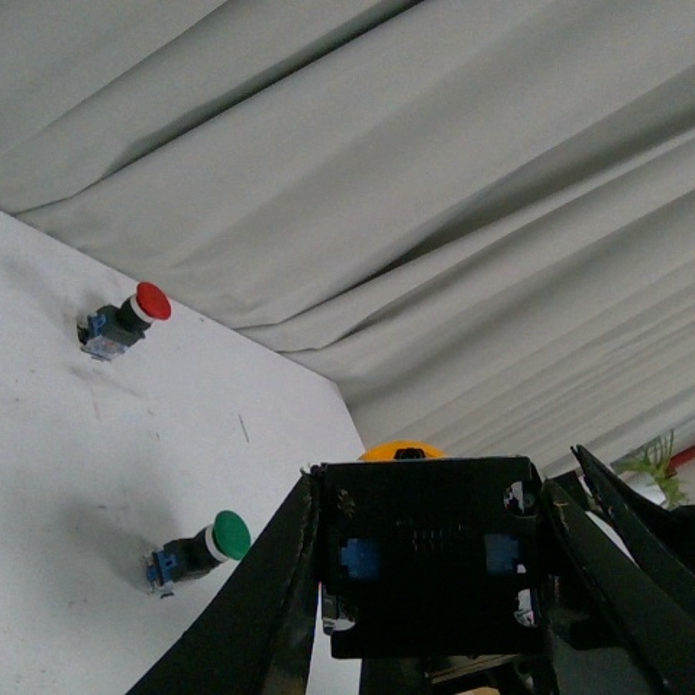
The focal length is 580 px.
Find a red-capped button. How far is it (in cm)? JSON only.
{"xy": [154, 303], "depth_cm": 50.1}
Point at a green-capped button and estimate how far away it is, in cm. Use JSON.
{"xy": [230, 532], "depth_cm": 42.3}
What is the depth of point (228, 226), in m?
0.593
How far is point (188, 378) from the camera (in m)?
0.629
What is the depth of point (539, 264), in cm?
85.1
